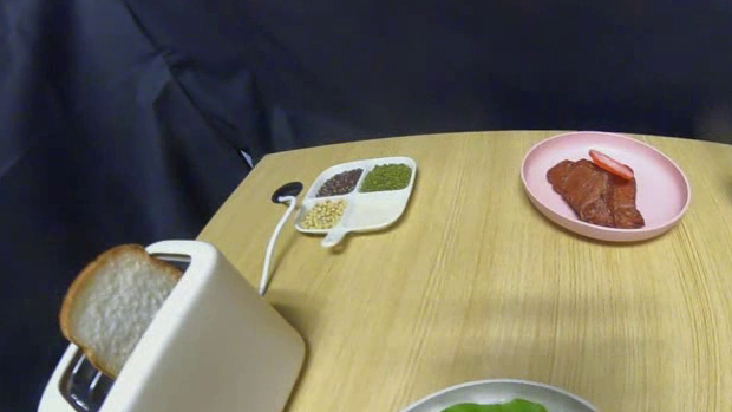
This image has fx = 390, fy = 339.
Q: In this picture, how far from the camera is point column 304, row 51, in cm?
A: It's 74.8 centimeters away.
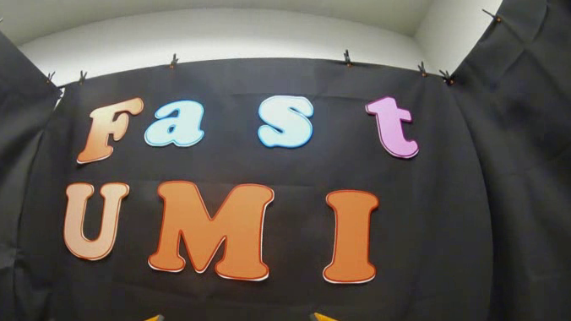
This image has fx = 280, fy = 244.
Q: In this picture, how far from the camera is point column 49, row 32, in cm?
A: It's 187.1 centimeters away.
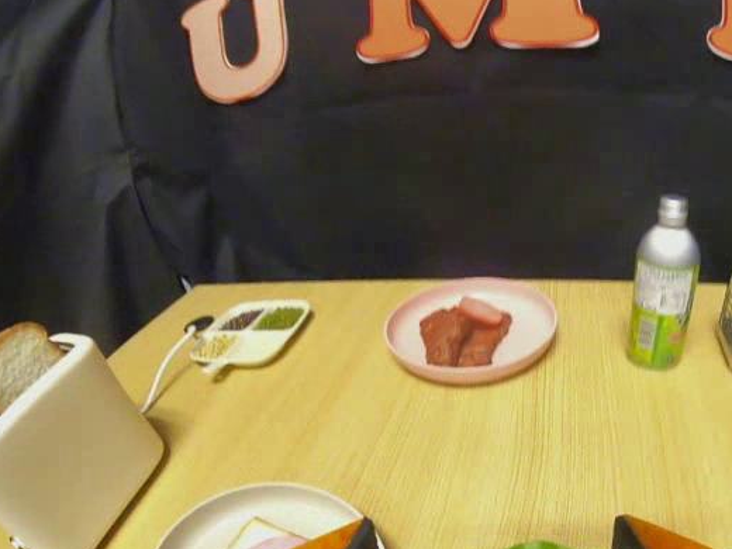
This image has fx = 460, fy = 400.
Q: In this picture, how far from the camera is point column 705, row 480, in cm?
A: It's 25.1 centimeters away.
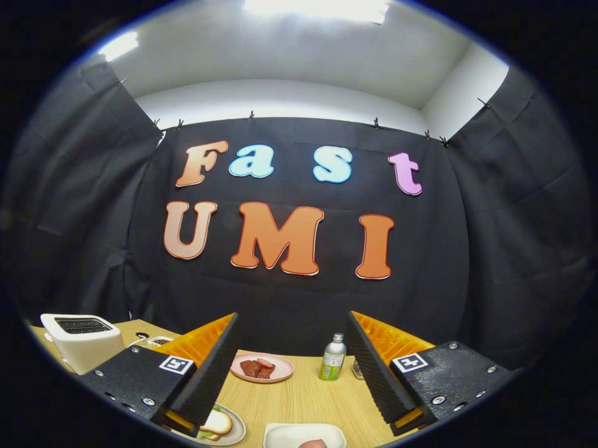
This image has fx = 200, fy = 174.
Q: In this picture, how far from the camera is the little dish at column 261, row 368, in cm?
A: It's 45.2 centimeters away.
